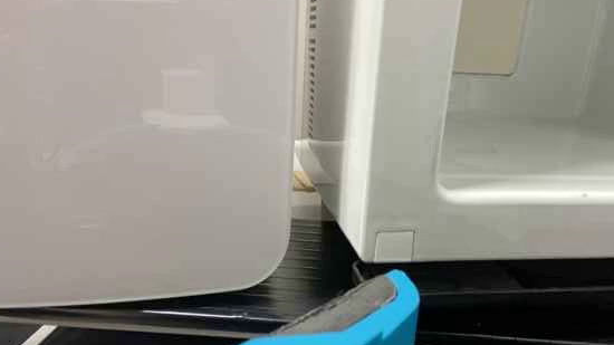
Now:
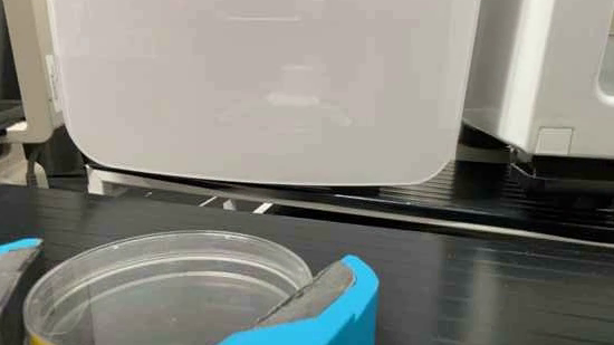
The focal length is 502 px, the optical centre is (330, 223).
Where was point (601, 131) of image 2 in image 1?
[445, 232]
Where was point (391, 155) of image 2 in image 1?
[209, 261]
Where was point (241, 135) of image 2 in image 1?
[2, 250]
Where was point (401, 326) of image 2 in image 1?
out of view
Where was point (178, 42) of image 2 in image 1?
out of view
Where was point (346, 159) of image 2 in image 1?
[152, 269]
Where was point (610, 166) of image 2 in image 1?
[459, 267]
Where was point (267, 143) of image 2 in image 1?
[40, 258]
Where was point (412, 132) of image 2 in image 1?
[231, 233]
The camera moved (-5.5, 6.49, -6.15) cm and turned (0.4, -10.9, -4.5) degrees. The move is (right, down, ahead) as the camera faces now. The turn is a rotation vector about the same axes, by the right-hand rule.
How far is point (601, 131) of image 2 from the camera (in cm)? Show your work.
Match in image 1: (445, 232)
Lens distortion: small
Without the rotation = (445, 232) rotated by (-0.4, 10.9, 4.5) degrees = (550, 250)
Shift in y = 250 - 131 = 119 px
Pixels from centre = 250 - 223 = 27 px
Depth = (focal length · move down - pixels from centre · move ahead) / shift = (502 · 6.49 - 27 · (-6.15)) / 119 = (3257.98 - (-166.05)) / 119 = 3424.03 / 119 = 28.8 cm
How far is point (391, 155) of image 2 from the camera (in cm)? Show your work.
Match in image 1: (209, 261)
Lens distortion: small
Without the rotation = (209, 261) rotated by (-0.4, 10.9, 4.5) degrees = (304, 258)
Shift in y = 258 - 155 = 103 px
Pixels from centre = 258 - 223 = 35 px
Depth = (focal length · move down - pixels from centre · move ahead) / shift = (502 · 6.49 - 35 · (-6.15)) / 103 = (3257.98 - (-215.25)) / 103 = 3473.23 / 103 = 33.7 cm
